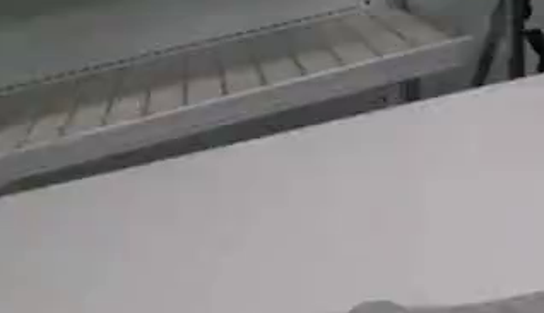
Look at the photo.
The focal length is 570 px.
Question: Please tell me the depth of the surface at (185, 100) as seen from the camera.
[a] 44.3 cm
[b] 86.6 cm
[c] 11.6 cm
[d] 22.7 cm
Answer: b

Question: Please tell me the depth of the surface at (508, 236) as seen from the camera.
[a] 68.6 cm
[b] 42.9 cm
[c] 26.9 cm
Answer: c

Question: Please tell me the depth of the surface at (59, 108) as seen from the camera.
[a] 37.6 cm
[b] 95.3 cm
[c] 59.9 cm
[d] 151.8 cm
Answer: b

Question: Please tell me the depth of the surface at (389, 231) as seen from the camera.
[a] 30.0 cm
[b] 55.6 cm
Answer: a

